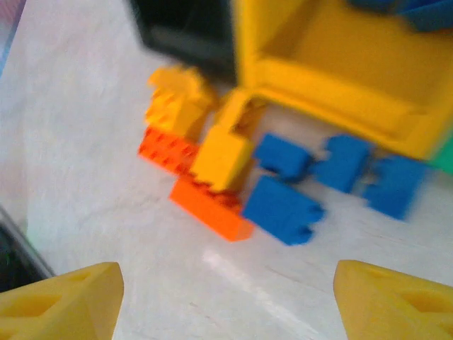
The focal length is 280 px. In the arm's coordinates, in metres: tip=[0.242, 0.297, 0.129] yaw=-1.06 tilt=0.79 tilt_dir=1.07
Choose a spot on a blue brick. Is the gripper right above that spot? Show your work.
Blue brick: pixel (285, 212)
Where the gripper would land: (305, 249)
Offset right in the image ~ -0.004 m
Offset up in the image ~ 0.024 m
Image right, in the arm's axes = (cos(yaw), sin(yaw)) = (cos(-1.06), sin(-1.06)) = (0.489, -0.872)
Image up, in the arm's axes = (-sin(yaw), cos(yaw)) = (0.872, 0.489)
Move = offset right * image right + offset up * image up = -0.004 * (0.489, -0.872) + 0.024 * (0.872, 0.489) = (0.019, 0.015) m
New position = tip + move = (0.242, 0.297) + (0.019, 0.015) = (0.261, 0.312) m
Distance to move = sqrt(0.019**2 + 0.015**2) = 0.024 m
Lined up (within 0.02 m)? 0.024 >= 0.02, so no
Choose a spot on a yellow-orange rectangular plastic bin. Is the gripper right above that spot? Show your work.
Yellow-orange rectangular plastic bin: pixel (354, 67)
Where the gripper would land: (305, 249)
Offset right in the image ~ 0.043 m
Offset up in the image ~ 0.119 m
Image right, in the arm's axes = (cos(yaw), sin(yaw)) = (cos(-1.06), sin(-1.06)) = (0.489, -0.872)
Image up, in the arm's axes = (-sin(yaw), cos(yaw)) = (0.872, 0.489)
Move = offset right * image right + offset up * image up = 0.043 * (0.489, -0.872) + 0.119 * (0.872, 0.489) = (0.125, 0.021) m
New position = tip + move = (0.242, 0.297) + (0.125, 0.021) = (0.367, 0.318) m
Distance to move = sqrt(0.125**2 + 0.021**2) = 0.127 m
Lined up (within 0.02 m)? 0.127 >= 0.02, so no
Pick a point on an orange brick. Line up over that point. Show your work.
Orange brick: pixel (219, 210)
Where the gripper would land: (305, 249)
Offset right in the image ~ -0.051 m
Offset up in the image ~ 0.026 m
Image right, in the arm's axes = (cos(yaw), sin(yaw)) = (cos(-1.06), sin(-1.06)) = (0.489, -0.872)
Image up, in the arm's axes = (-sin(yaw), cos(yaw)) = (0.872, 0.489)
Move = offset right * image right + offset up * image up = -0.051 * (0.489, -0.872) + 0.026 * (0.872, 0.489) = (-0.002, 0.057) m
New position = tip + move = (0.242, 0.297) + (-0.002, 0.057) = (0.240, 0.354) m
Distance to move = sqrt((-0.002)**2 + 0.057**2) = 0.057 m
Lined up to begin with (within 0.02 m)? 0.057 >= 0.02, so no
